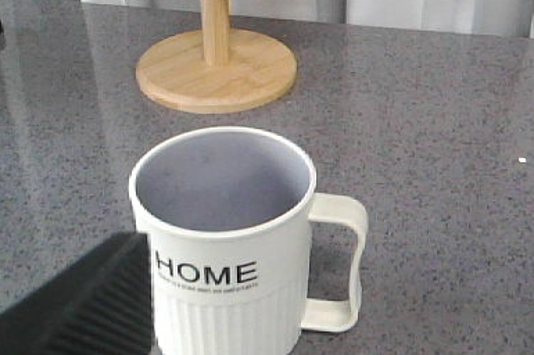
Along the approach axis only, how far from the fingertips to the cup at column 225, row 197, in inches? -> 8.9 inches.
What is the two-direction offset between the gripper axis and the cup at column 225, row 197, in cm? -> Left by 7.5 centimetres, down by 9.6 centimetres.
